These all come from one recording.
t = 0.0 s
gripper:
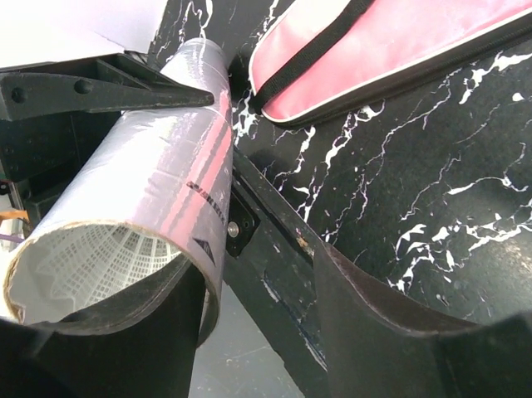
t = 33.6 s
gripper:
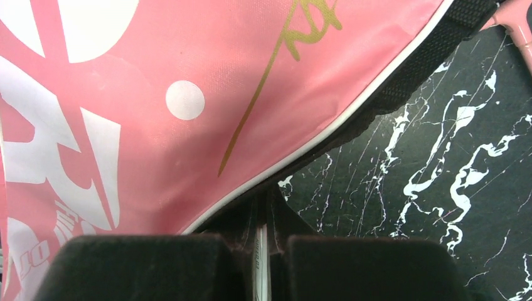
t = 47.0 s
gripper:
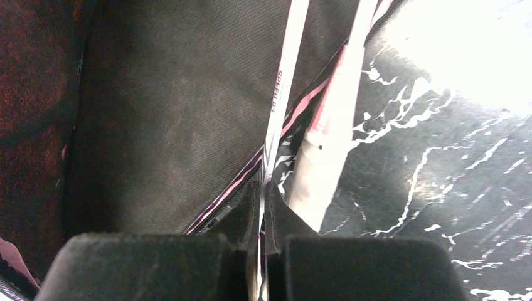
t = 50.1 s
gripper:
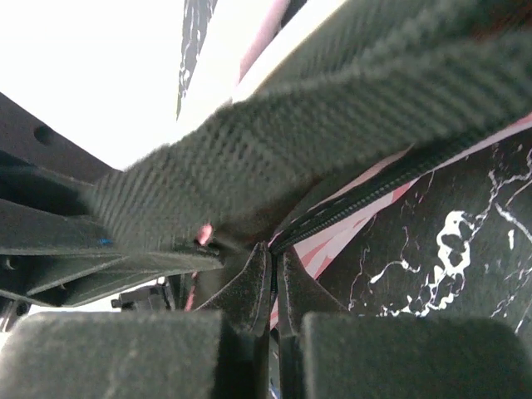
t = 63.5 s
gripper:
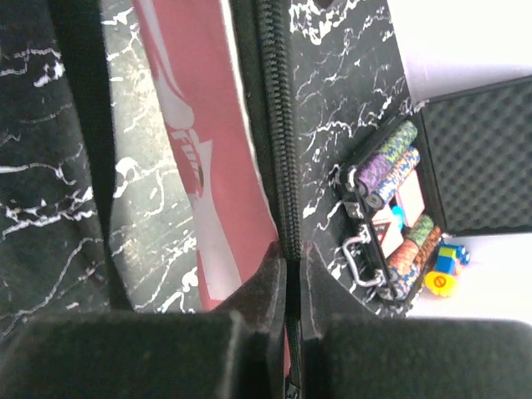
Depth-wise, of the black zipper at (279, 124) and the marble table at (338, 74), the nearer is the black zipper.
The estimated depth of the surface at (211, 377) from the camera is 3.1 cm.
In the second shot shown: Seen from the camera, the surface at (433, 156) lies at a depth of 23.3 cm.
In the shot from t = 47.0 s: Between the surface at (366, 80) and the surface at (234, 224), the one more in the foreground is the surface at (234, 224).
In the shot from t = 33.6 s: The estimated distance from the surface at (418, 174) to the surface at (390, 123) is 5.8 cm.
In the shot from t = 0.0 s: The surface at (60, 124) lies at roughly 22.0 cm from the camera.
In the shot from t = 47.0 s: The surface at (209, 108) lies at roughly 17.6 cm from the camera.
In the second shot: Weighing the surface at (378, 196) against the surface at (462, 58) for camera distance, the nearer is the surface at (462, 58).
